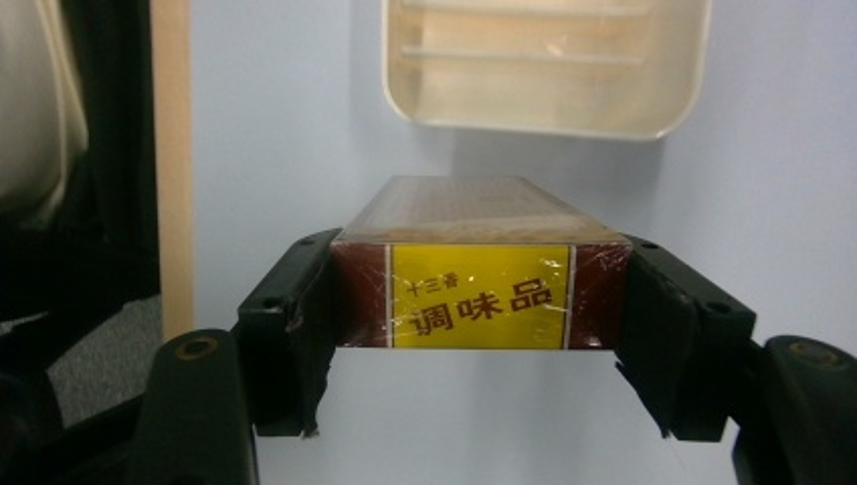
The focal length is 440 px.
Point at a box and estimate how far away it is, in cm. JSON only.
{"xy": [480, 267], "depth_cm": 8.3}
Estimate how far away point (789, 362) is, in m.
0.062
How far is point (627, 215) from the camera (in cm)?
29.4
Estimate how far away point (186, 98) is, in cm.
28.4
